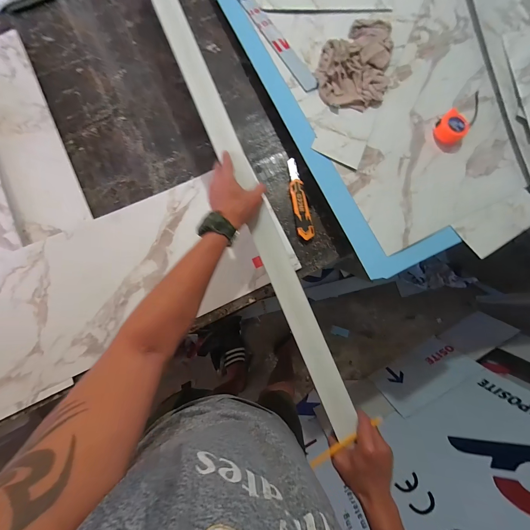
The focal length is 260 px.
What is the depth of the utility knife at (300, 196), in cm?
61.2
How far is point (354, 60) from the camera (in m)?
0.658
